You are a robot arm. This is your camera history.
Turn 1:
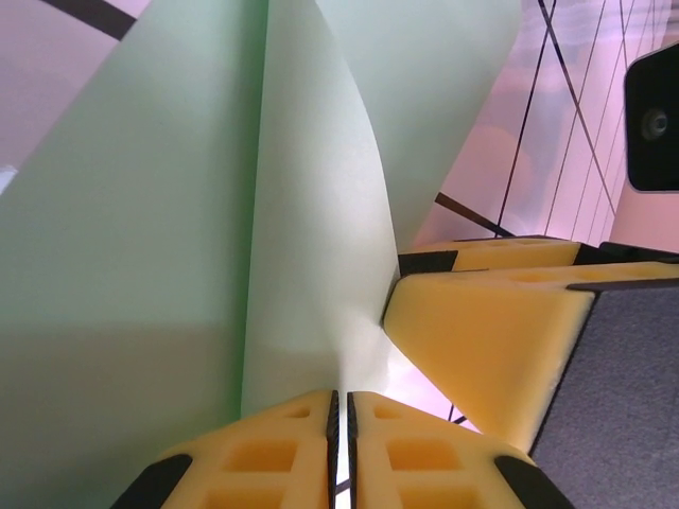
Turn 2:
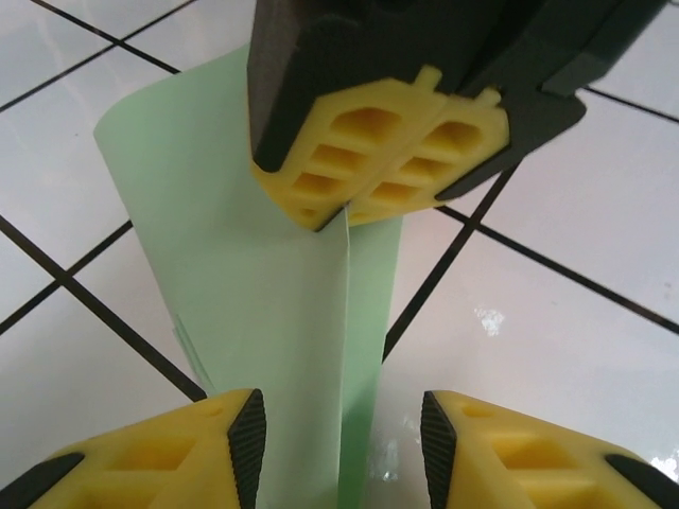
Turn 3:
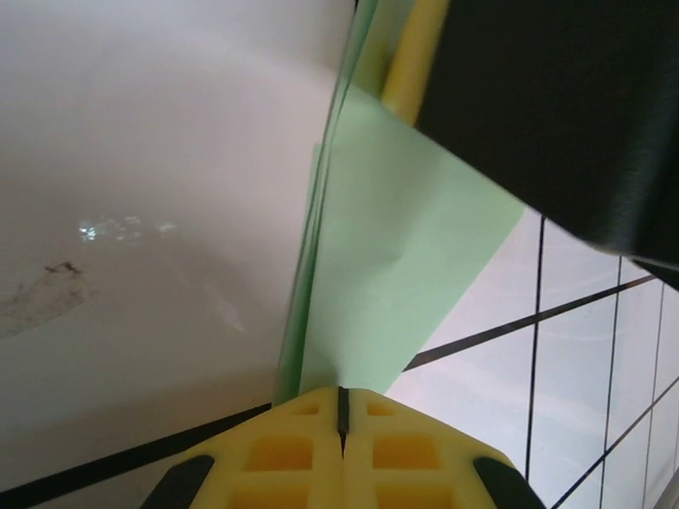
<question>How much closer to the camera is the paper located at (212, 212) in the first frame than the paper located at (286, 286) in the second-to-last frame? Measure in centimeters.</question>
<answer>6.0 cm.</answer>
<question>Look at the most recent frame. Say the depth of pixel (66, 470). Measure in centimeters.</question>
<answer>6.7 cm.</answer>
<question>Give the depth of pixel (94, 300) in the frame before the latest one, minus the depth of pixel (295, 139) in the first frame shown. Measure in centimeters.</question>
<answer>5.5 cm.</answer>
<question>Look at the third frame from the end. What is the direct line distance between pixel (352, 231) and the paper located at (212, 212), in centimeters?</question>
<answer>3.1 cm.</answer>
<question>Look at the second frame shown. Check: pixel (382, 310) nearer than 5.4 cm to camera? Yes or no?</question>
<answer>No.</answer>
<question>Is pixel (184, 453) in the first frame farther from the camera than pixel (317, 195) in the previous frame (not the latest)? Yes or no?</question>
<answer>No.</answer>
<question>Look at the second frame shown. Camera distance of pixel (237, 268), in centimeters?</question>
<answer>14.0 cm.</answer>
